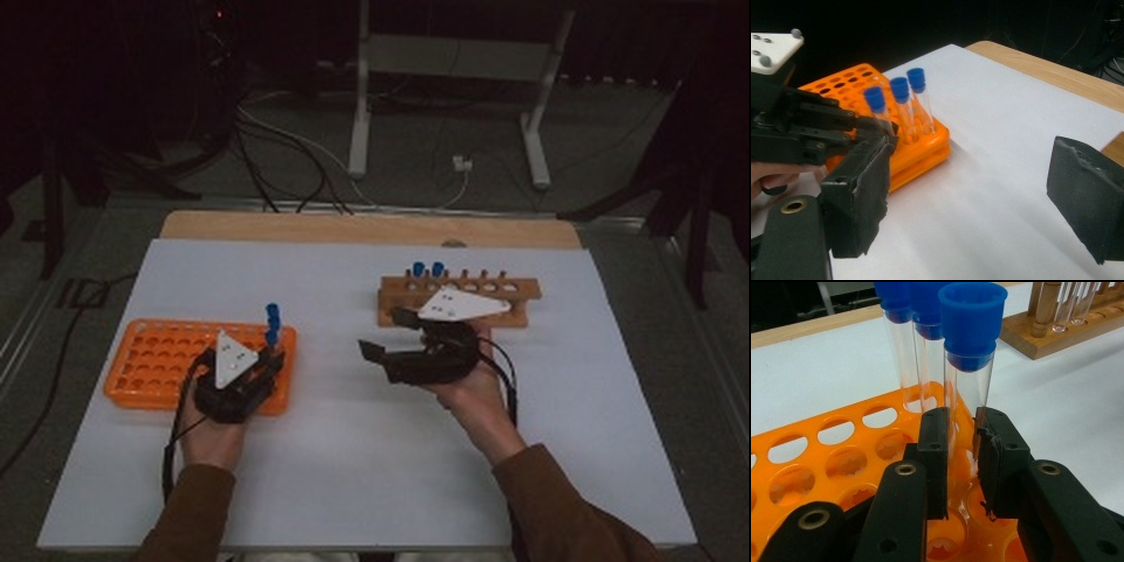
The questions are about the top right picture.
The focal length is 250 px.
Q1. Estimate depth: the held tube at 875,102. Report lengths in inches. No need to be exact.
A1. The held tube at 875,102 sits about 8 in away.

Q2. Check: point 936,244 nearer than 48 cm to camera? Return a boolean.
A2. true

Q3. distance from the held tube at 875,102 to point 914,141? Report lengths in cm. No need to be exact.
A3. My estimate is 7 cm.

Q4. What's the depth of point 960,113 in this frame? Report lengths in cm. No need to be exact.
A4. 37 cm or so.

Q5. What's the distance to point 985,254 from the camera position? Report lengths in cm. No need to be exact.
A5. I'd estimate 22 cm.

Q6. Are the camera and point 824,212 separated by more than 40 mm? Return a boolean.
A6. true

